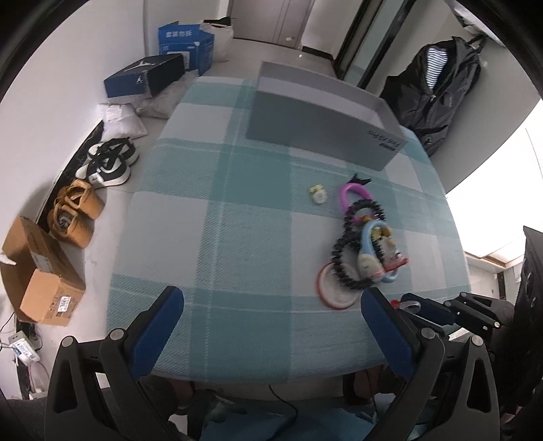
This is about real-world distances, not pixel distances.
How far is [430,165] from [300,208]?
0.314 meters

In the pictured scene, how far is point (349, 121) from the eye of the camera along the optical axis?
0.182 meters

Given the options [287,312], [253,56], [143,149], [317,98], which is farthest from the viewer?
[253,56]

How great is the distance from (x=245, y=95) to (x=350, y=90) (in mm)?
150

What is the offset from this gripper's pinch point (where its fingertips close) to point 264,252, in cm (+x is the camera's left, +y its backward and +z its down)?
(0.5, -3.7, -1.8)

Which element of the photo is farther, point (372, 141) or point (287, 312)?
point (372, 141)

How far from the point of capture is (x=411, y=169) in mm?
273

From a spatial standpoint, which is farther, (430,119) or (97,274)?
(97,274)

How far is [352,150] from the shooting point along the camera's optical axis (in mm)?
220

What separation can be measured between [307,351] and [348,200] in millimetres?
154

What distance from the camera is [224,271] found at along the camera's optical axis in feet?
0.503

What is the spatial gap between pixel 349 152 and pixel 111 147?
2.634ft

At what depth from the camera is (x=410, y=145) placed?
1.010 ft

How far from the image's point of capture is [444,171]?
414 mm

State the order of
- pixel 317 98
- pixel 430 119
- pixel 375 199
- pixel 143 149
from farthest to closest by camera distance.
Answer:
pixel 143 149, pixel 430 119, pixel 317 98, pixel 375 199

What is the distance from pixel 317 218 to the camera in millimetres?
192

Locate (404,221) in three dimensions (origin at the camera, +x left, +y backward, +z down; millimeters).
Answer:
(-164, -220, -12)

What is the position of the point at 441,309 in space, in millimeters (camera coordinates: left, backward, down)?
(-150, -129, 68)

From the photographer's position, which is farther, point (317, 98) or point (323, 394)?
point (323, 394)

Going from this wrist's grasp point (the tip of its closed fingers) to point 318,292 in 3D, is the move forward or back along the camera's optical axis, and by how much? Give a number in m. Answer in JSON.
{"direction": "forward", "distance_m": 0.033}

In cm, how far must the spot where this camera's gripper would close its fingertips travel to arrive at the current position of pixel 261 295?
2.7

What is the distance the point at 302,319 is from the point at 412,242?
167mm

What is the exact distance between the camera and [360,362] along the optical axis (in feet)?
0.469

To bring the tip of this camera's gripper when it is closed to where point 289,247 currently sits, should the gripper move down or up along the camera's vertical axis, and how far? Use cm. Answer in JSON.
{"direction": "up", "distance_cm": 2.1}

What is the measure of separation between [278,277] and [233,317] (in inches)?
1.80

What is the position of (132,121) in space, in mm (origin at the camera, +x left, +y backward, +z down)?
(593, -654, -471)

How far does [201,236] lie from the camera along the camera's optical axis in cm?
16.0
